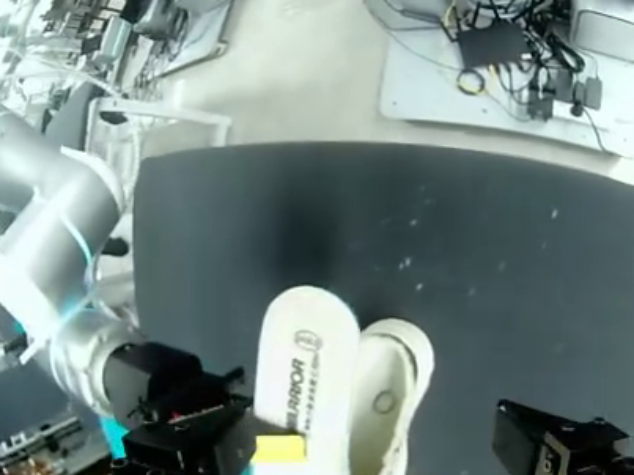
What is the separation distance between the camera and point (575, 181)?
8.16 inches

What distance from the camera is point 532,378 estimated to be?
0.754ft

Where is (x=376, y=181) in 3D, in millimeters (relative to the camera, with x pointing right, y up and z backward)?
(55, 53, -308)

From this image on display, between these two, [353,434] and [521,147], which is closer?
[353,434]

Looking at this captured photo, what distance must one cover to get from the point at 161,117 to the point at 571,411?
1505 mm

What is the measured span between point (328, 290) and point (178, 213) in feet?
0.970

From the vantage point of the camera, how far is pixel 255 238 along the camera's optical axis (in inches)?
15.77

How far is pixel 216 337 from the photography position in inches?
18.39

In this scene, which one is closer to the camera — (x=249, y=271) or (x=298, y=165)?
(x=298, y=165)

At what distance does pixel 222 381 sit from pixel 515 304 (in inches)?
10.00

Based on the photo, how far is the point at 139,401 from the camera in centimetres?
20.3

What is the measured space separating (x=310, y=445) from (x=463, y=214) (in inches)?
8.57

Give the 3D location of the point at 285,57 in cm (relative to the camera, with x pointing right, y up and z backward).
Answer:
(-16.7, 78.7, -129.5)

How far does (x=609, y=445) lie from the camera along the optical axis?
0.043 m

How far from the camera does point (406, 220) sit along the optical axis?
0.962 ft

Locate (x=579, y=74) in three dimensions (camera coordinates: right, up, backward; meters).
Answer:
(0.666, 0.495, -0.616)

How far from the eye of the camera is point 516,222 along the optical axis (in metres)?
0.238

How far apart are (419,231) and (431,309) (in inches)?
2.81

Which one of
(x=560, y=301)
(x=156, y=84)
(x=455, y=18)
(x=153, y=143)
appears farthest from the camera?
(x=156, y=84)

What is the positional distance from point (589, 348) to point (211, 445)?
0.291 m

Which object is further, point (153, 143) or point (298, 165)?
point (153, 143)

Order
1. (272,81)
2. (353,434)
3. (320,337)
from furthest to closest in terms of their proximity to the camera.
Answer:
(272,81), (353,434), (320,337)

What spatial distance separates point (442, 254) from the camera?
0.276 metres
